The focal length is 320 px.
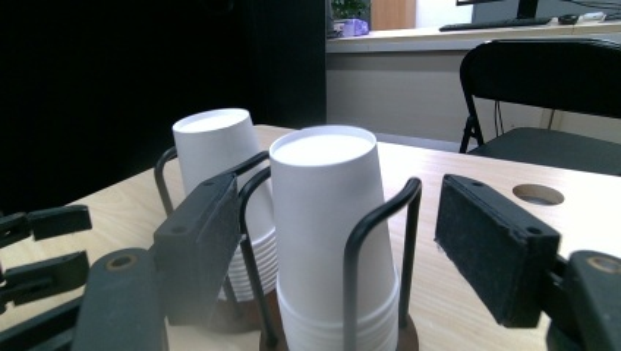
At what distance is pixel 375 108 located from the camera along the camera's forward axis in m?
1.702

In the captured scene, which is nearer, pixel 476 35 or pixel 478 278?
pixel 478 278

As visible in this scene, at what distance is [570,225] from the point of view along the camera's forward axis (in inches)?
12.25

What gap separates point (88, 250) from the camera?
357 millimetres

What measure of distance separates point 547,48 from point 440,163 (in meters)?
0.494

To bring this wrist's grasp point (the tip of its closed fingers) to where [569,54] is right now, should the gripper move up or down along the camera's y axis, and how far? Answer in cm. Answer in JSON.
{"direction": "up", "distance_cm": 26.6}

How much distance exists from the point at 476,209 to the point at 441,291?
0.669ft

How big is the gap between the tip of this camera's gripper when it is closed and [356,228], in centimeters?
2.8

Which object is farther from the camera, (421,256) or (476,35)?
(476,35)

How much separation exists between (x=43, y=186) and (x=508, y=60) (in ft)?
3.886

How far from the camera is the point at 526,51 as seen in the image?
744 mm

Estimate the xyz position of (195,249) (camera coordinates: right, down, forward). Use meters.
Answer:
(-0.025, 0.016, 0.068)

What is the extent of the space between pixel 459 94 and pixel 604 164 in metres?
0.694

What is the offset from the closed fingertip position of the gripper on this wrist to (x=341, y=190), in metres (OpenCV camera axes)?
(0.005, 0.000, 0.028)

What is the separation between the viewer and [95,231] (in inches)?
15.38

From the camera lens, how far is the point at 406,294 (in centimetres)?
20.6

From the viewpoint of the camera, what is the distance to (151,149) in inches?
37.11

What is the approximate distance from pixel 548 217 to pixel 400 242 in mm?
159

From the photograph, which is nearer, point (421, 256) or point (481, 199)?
point (481, 199)

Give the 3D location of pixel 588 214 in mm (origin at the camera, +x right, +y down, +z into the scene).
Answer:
(287, 40, 326)

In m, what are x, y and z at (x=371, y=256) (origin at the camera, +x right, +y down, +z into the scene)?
(0.031, 0.041, 0.158)

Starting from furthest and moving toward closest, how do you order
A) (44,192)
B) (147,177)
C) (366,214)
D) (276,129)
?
(44,192) > (276,129) > (147,177) > (366,214)

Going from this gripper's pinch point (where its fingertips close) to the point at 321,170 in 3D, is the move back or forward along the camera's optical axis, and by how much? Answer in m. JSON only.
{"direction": "forward", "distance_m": 0.024}

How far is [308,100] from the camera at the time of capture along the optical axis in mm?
1407

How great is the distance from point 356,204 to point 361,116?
168.6cm

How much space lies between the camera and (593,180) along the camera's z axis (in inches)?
15.02

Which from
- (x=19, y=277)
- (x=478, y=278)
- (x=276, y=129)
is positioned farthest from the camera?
(x=276, y=129)
